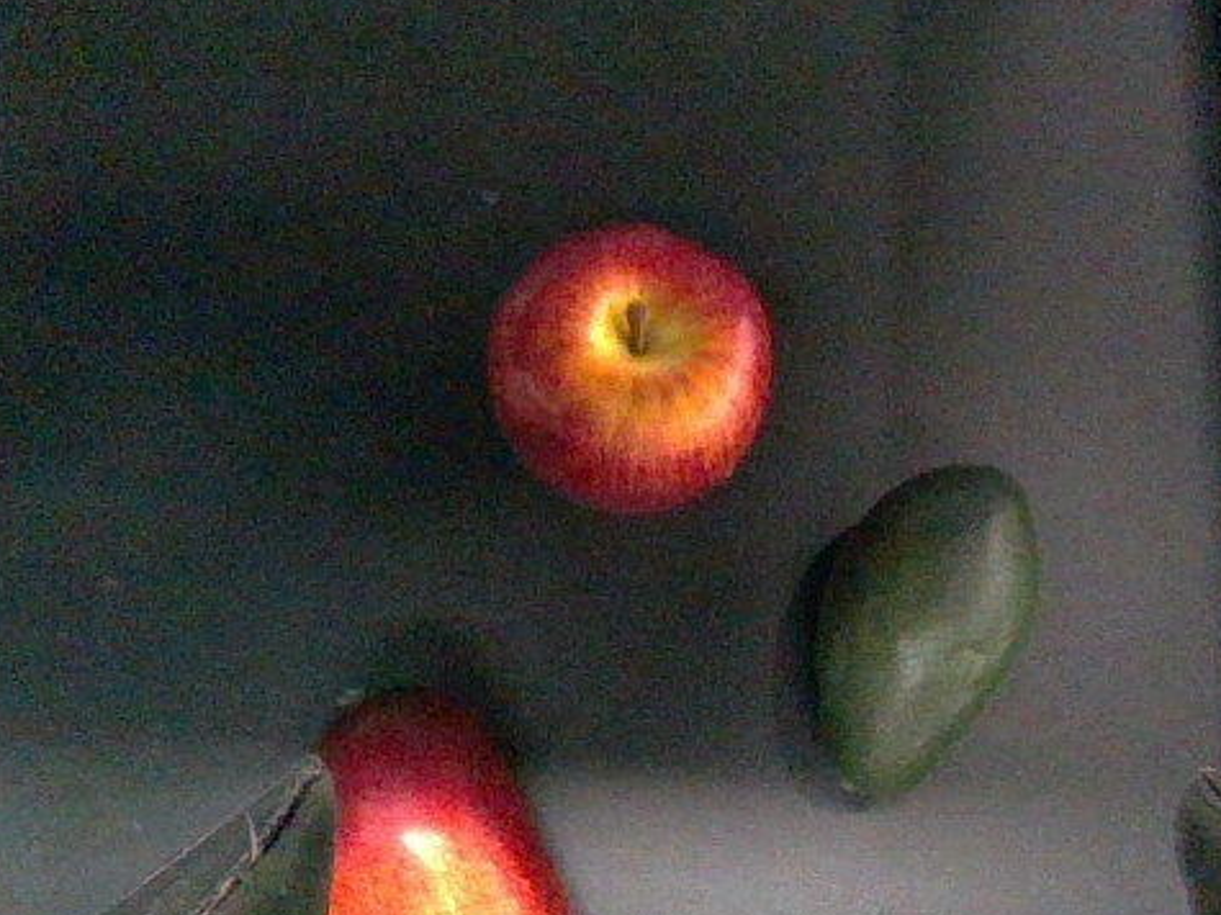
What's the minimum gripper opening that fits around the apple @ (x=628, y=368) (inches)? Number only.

3.2

